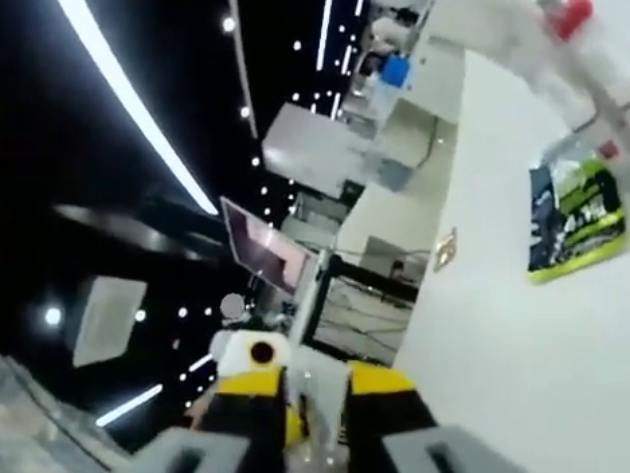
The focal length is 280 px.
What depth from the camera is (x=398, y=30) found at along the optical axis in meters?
3.17

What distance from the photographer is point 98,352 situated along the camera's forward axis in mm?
1976

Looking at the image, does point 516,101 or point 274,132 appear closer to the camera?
point 516,101

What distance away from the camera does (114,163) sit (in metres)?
2.01

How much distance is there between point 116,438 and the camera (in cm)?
281.3

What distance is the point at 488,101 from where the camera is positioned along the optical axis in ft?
1.41

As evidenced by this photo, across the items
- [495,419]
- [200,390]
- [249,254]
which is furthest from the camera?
[200,390]

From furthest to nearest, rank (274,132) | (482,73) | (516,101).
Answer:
(274,132) → (482,73) → (516,101)

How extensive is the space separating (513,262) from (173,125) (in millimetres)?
3308

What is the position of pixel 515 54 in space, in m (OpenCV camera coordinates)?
(0.124, -0.114, 0.113)

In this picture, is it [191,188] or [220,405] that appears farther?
[191,188]

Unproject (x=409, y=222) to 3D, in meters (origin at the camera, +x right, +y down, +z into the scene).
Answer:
(0.689, -0.105, 1.985)

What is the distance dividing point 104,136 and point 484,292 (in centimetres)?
261.0

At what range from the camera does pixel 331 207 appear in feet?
17.77

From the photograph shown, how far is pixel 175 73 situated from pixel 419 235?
110.46 inches

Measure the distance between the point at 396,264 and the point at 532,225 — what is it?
184.3cm

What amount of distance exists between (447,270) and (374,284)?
1.158ft

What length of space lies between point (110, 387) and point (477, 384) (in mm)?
4539

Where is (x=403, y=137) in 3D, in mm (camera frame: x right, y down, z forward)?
(1121, -1256, 3294)

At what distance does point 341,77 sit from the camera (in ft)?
17.91

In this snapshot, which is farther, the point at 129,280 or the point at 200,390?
the point at 200,390

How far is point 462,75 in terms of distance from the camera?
6.323ft

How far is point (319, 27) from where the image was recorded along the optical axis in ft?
14.01
